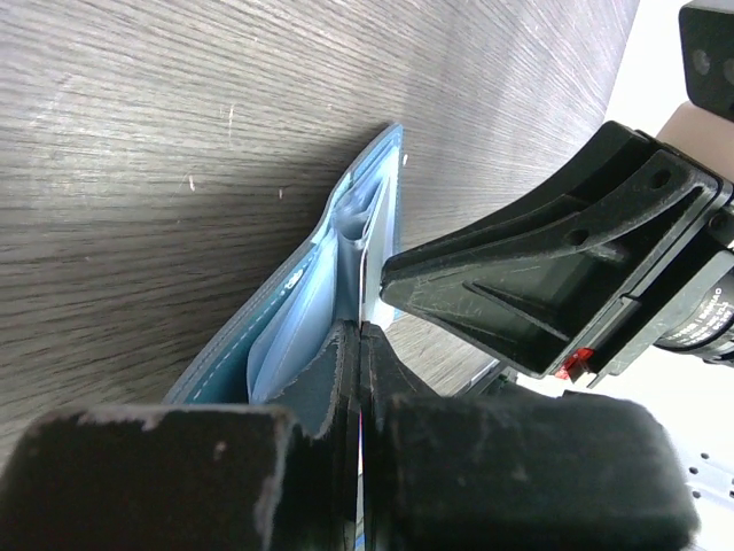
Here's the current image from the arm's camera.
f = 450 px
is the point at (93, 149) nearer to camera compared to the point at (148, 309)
yes
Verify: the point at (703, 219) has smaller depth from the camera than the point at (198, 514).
no
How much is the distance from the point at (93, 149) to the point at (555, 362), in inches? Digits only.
7.0
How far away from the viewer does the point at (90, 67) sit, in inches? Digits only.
3.7
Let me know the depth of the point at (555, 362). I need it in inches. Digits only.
7.4
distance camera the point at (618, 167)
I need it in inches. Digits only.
7.1
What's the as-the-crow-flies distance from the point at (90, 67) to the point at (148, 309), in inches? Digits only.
2.4
